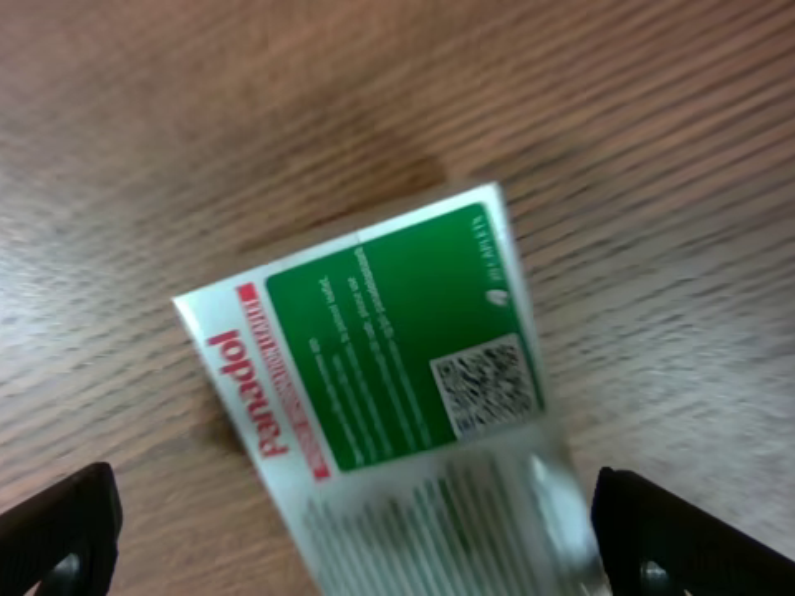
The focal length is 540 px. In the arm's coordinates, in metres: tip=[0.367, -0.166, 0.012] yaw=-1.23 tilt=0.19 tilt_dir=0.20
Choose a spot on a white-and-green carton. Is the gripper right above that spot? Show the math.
White-and-green carton: at (368, 345)
Where the gripper would land: (368, 493)
Gap right in the image ≈ 0.000 m
Gap up in the image ≈ 0.030 m
Image right, in the arm's axes = (cos(yaw), sin(yaw)) = (cos(-1.23), sin(-1.23)) = (0.334, -0.942)
Image up, in the arm's axes = (-sin(yaw), cos(yaw)) = (0.942, 0.334)
Move = gap right · image right + gap up · image up = 0.000 · (0.334, -0.942) + 0.030 · (0.942, 0.334) = (0.028, 0.010) m
Target = tip + move = (0.367, -0.166) + (0.028, 0.010) = (0.395, -0.156) m
Distance to move = √(0.028² + 0.010²) = 0.030 m
Lined up (within 0.02 m)? 0.030 ≥ 0.02, so no
